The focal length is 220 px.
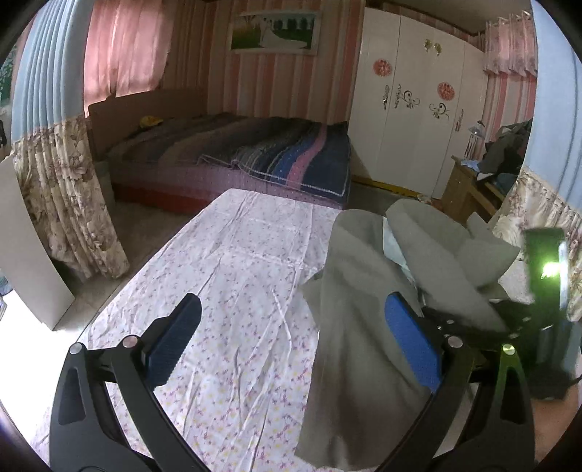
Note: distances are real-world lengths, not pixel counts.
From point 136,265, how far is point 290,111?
2.657 m

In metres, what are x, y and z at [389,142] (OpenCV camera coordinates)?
(1.075, -1.000, 2.169)

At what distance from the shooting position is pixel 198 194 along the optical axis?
1.421 m

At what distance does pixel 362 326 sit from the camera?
20.0 centimetres

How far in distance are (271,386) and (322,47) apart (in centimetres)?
323.7

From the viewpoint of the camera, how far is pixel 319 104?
2.625m

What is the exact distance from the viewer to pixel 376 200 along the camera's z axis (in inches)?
87.32

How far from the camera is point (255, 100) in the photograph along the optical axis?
2762mm

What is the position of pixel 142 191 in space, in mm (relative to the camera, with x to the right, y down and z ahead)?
(-1230, -341, 1539)

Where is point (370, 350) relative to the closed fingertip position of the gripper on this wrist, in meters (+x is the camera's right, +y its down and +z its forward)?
(0.074, 0.074, 0.049)

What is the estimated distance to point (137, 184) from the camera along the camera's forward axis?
151.1 centimetres

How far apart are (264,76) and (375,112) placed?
161.7 cm

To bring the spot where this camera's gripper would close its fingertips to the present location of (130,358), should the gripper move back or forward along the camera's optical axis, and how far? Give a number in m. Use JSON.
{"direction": "back", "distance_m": 0.080}

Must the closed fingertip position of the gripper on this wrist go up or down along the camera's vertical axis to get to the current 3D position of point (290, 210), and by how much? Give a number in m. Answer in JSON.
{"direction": "up", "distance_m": 0.078}

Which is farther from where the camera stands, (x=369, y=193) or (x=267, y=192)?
(x=369, y=193)

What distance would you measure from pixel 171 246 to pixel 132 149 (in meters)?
1.768

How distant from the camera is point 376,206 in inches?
83.41

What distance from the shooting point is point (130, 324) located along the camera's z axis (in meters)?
0.203

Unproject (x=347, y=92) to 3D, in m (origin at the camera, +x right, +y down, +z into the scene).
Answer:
(0.729, -1.820, 2.426)

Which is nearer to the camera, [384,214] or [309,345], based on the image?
[309,345]

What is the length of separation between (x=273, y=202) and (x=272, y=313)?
0.266 meters

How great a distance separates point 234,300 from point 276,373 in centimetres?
10.6

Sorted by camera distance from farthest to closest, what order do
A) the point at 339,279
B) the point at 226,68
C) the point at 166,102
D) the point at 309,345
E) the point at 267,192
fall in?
the point at 226,68 > the point at 166,102 > the point at 267,192 > the point at 339,279 > the point at 309,345

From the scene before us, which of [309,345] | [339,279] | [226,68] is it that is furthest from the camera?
[226,68]

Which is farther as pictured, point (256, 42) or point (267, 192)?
point (256, 42)

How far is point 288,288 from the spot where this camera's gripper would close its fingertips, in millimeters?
159

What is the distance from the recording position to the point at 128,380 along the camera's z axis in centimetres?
4.2
